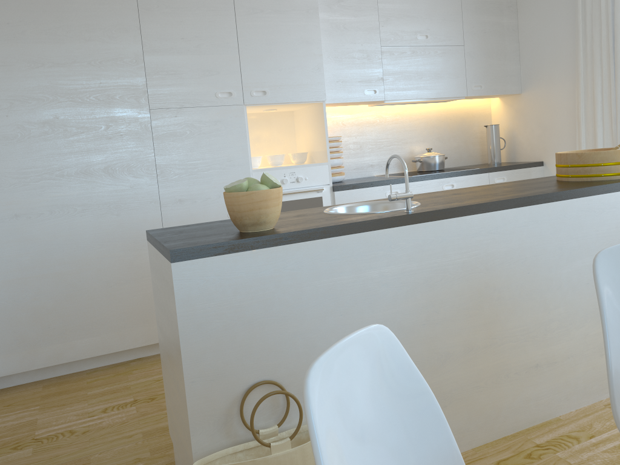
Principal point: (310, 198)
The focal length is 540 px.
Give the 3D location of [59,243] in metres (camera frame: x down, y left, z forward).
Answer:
(0.26, 1.45, 3.11)

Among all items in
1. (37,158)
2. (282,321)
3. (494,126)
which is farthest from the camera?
(494,126)

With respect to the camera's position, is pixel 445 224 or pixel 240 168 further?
pixel 240 168

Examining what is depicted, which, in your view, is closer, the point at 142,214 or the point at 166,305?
the point at 166,305

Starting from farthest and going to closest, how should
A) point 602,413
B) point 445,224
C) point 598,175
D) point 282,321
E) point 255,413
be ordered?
point 598,175 → point 602,413 → point 445,224 → point 282,321 → point 255,413

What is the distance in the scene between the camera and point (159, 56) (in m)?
3.29

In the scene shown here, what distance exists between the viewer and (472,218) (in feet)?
6.69

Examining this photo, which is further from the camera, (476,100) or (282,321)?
(476,100)

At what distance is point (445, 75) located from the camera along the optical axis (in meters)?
4.38

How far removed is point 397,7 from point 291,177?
5.38 feet

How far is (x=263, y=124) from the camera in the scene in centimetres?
418

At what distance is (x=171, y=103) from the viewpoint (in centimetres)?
333

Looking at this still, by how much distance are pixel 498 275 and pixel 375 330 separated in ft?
4.38

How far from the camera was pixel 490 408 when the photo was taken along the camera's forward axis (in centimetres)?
211

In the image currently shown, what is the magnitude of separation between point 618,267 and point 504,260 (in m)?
0.76

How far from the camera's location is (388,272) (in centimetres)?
190

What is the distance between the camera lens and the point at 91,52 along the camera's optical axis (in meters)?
3.13

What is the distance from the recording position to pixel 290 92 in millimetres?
3638

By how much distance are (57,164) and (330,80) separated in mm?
1960

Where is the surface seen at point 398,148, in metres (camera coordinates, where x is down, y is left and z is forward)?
(-0.44, -0.77, 4.69)

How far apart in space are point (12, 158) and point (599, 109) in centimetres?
394

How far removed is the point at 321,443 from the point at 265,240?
1.01 metres

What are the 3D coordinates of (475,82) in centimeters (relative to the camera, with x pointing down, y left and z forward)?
(-98, -139, 450)
